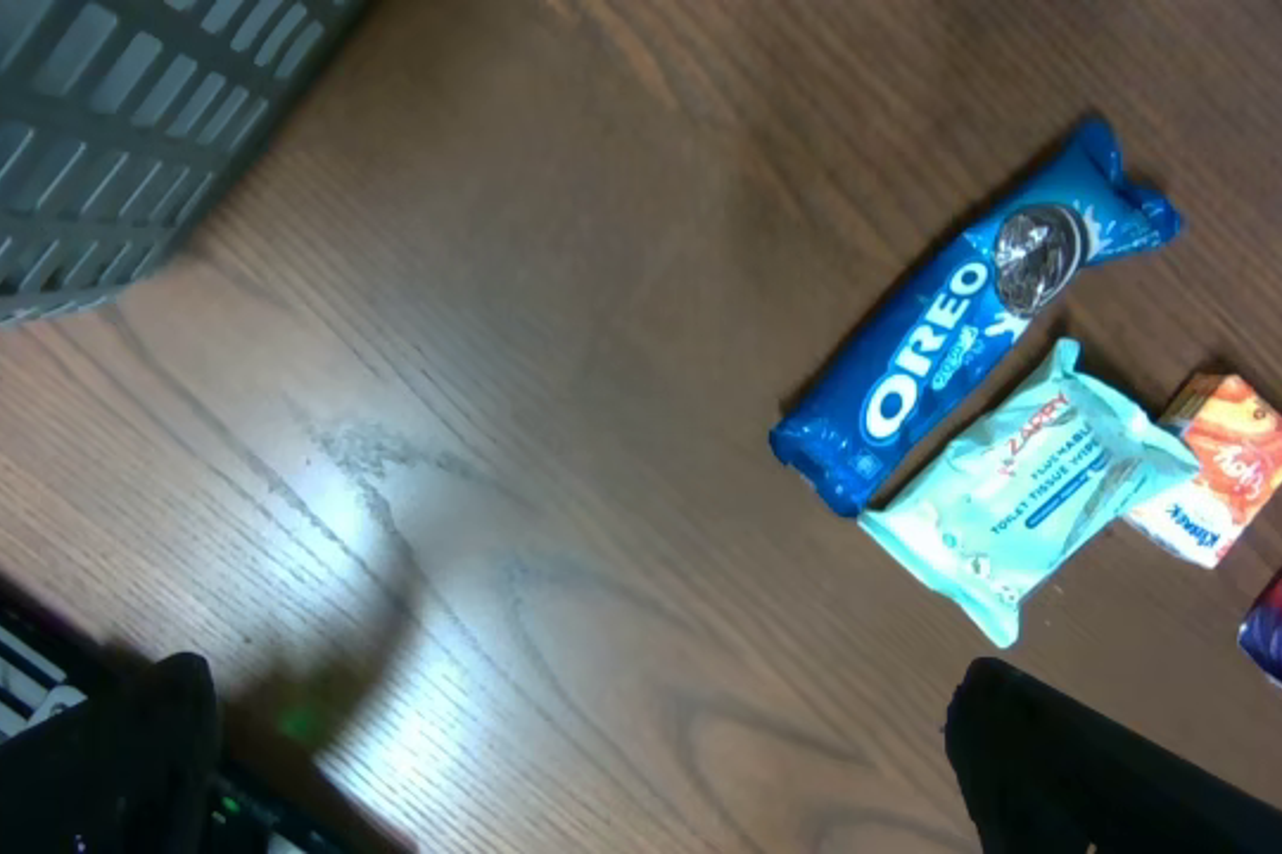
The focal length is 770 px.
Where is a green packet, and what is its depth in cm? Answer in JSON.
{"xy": [1064, 459], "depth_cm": 32.3}
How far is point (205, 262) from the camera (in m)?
0.356
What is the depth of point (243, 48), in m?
0.253
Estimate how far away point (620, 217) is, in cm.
35.1
